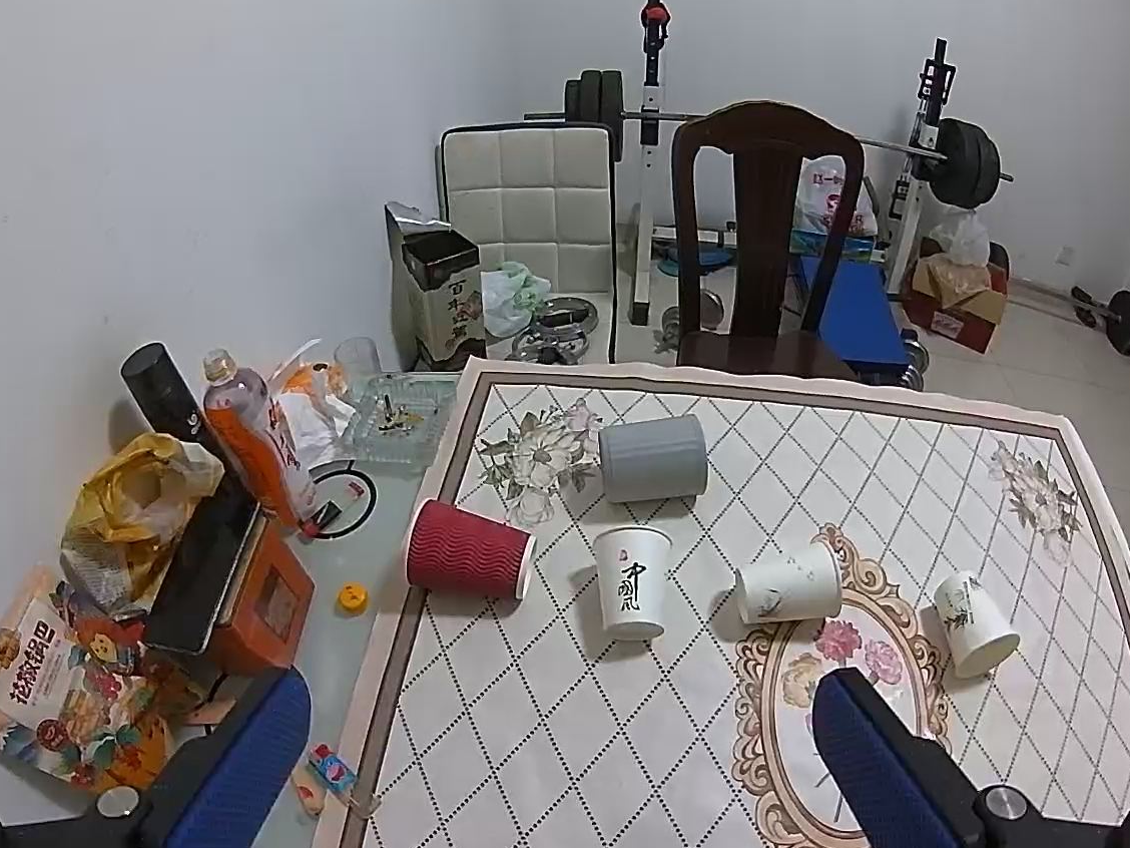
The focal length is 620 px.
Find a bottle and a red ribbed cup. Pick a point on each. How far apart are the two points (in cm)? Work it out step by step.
Bottle: at (242, 415), depth ≈ 54.0 cm
Red ribbed cup: at (460, 551), depth ≈ 55.2 cm
Offset in the image plane ≈ 25.2 cm
Depth offset = 55.2 - 54.0 = 1.2 cm
Straight-line distance = √(offset in the image plane² + depth offset²) = √(25.2² + 1.2²) = 25.2 cm
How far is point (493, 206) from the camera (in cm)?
136.9
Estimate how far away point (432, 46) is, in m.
1.16
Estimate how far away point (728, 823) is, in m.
0.44
